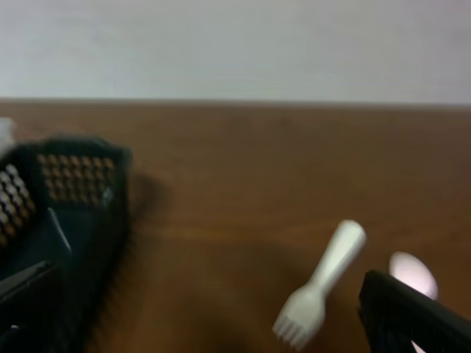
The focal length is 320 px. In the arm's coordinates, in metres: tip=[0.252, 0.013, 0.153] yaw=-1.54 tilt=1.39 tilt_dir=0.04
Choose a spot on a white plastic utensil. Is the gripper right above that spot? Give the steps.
White plastic utensil: at (302, 314)
Spot straight below the gripper: below the image
Offset right in the image ≈ 0.067 m
Offset up in the image ≈ 0.089 m
Image right, in the arm's axes = (cos(yaw), sin(yaw)) = (cos(-1.54), sin(-1.54)) = (0.031, -1.000)
Image up, in the arm's axes = (-sin(yaw), cos(yaw)) = (1.000, 0.031)
Move = offset right × image right + offset up × image up = 0.067 × (0.031, -1.000) + 0.089 × (1.000, 0.031) = (0.091, -0.064) m
Target = tip + move = (0.252, 0.013) + (0.091, -0.064) = (0.343, -0.051) m
Distance to move = √(0.091² + (-0.064)²) = 0.111 m
Lined up (within 0.02 m)? 0.111 ≥ 0.02, so no
